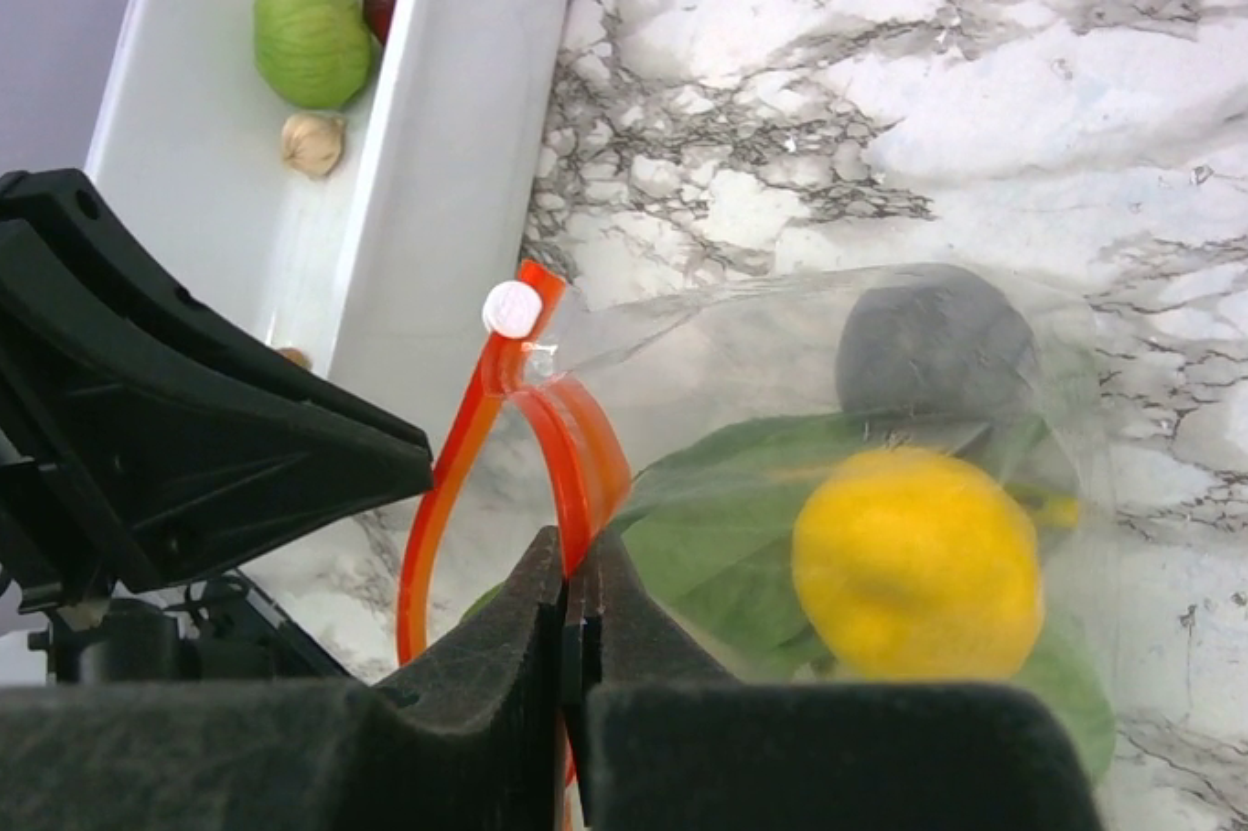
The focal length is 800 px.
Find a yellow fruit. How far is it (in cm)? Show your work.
Pixel: (914, 535)
Opposite edges: (792, 566), (1038, 560)
Size in the image = √((1038 − 792)² + (566 − 560)²) = 246 px
True size ≈ 7.5 cm
Distance = focal length × true size ÷ size in the image = 800 × 7.5 ÷ 246 = 24.4 cm
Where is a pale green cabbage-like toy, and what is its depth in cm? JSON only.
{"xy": [315, 46], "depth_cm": 56.2}
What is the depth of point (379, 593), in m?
0.520
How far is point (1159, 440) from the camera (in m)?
0.310
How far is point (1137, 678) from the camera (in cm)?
29.8
